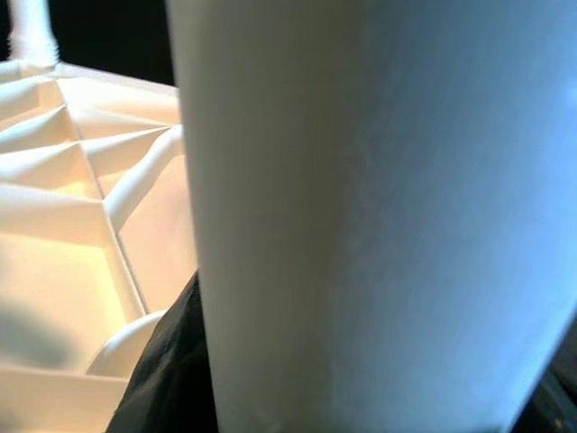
Input: depth from camera for pixel <305, 202>
A: 8 mm B: 15 mm C: 27 mm D: 49 mm
Output: D
Input: Estimate how far from the lens pixel <450, 234> is.
A: 27 mm B: 91 mm C: 167 mm D: 49 mm
Output: D
Input: How far is pixel <363, 113> from me, looking through this camera?
A: 12 mm B: 86 mm C: 44 mm D: 23 mm
Output: C
Input: How far away does pixel <147, 361> sit from the point where this was shot?
A: 64 mm B: 120 mm C: 227 mm
Output: A
Input: Roughly how far is pixel <425, 350> from pixel <450, 234> in the actual scene?
Output: 19 mm
Input: Check whether the distance from the camera to pixel <541, 74> is below 90 mm.
A: No B: Yes
Output: B
Input: what depth is pixel <423, 284> at
A: 51 mm B: 111 mm C: 24 mm
Output: A
